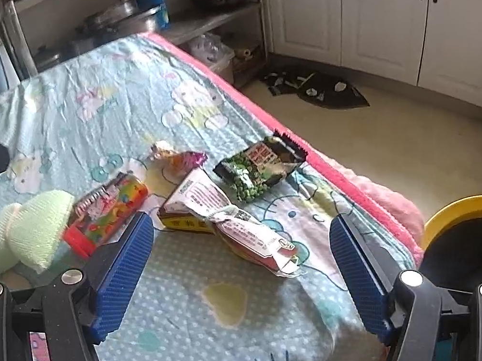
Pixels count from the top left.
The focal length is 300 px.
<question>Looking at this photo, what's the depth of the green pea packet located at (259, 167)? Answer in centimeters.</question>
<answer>Around 27.7 cm</answer>
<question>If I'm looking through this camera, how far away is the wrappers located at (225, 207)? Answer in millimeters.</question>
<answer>Around 230 mm</answer>
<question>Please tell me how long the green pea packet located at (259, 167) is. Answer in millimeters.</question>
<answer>Around 73 mm</answer>
